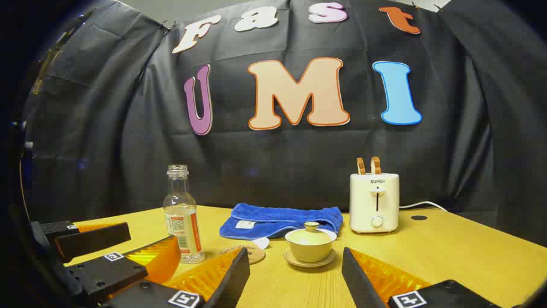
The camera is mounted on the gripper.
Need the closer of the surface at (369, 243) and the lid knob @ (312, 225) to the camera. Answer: lid knob @ (312, 225)
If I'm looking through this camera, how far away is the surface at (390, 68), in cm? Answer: 59
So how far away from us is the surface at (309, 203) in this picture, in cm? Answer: 69
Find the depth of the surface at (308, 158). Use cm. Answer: 68
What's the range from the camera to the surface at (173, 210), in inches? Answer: 12
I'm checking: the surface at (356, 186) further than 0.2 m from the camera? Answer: Yes.
